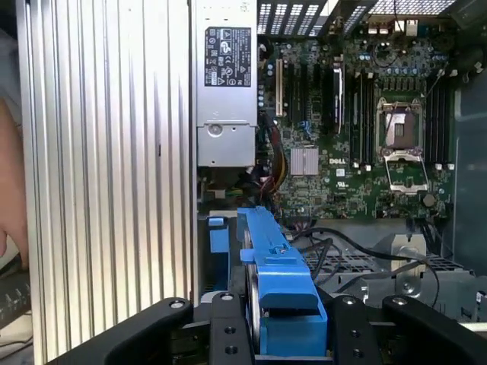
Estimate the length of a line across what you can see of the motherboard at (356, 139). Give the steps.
True size ≈ 29.0 cm
Edge pixels: (356, 36), (357, 217)
Size in the image = √((357 − 356)² + (217 − 36)²) = 181 px
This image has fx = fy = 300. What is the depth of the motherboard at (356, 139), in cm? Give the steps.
Depth = focal length × true size / size in the image = 300 × 29.0 / 181 = 48.1 cm
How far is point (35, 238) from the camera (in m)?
0.506
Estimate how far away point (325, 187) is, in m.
0.489
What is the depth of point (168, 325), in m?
0.097
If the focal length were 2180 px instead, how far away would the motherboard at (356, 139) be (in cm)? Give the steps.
Depth = focal length × true size / size in the image = 2180 × 29.0 / 181 = 349.3 cm
